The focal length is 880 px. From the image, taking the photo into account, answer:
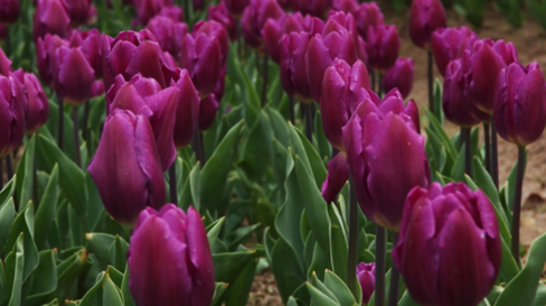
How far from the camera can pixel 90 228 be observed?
8.34 ft

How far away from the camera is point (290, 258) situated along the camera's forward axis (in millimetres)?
2316

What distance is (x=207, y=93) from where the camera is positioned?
2274 millimetres

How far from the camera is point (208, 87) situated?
2.26 m

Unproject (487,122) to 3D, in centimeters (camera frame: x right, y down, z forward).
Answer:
(54, -8, 221)

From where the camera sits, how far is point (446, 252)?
1.08 meters

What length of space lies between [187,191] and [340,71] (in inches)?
29.4

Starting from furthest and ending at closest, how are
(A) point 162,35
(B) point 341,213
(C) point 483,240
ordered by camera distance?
(A) point 162,35, (B) point 341,213, (C) point 483,240

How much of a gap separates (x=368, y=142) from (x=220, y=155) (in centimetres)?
127

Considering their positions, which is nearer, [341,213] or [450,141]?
[341,213]

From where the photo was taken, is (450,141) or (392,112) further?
(450,141)

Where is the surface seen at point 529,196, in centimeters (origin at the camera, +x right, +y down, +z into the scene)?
(113, 19, 388)

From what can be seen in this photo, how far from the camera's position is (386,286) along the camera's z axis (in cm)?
195

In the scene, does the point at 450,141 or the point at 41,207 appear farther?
the point at 450,141

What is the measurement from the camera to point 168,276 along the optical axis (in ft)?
3.80

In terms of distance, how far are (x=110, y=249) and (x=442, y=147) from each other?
3.64ft

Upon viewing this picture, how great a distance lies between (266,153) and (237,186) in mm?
158

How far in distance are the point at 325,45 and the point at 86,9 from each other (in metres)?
1.89

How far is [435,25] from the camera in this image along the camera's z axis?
2.80m

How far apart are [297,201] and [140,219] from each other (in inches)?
46.2

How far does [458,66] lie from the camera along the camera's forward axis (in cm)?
211

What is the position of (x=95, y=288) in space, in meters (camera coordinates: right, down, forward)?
(-0.35, 0.27, 1.76)

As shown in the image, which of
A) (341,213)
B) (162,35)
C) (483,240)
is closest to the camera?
(483,240)
